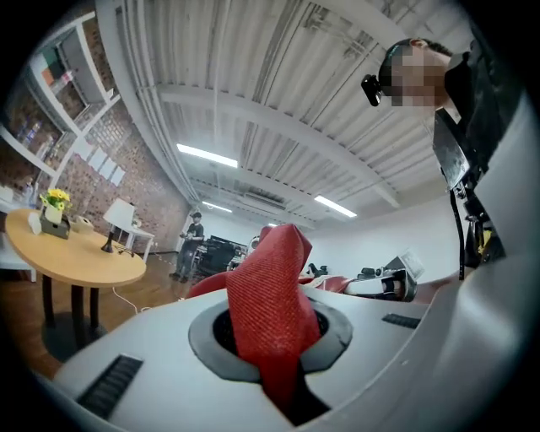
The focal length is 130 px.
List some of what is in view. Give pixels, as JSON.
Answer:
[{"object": "red cloth", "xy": [272, 311]}]

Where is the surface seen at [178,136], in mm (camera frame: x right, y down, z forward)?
(-2126, -1863, 2316)

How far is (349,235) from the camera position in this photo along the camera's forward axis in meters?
3.606

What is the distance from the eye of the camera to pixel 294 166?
260.6 cm

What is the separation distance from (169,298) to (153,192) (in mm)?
2658

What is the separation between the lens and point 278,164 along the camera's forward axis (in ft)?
8.755

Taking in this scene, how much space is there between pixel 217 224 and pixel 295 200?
10.358 feet

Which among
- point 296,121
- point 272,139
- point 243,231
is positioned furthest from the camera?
point 243,231

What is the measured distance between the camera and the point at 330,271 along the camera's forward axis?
388.3 centimetres

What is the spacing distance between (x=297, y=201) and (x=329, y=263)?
100.44 inches

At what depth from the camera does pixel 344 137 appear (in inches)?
64.09

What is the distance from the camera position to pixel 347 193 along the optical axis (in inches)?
115.52

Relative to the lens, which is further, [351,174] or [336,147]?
[351,174]

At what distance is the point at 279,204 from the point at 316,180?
1557 millimetres

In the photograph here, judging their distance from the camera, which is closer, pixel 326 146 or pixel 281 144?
pixel 326 146

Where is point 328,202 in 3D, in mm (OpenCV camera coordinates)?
(1208, -264, 2464)

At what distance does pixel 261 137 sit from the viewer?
6.882ft

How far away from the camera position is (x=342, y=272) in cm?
341.5
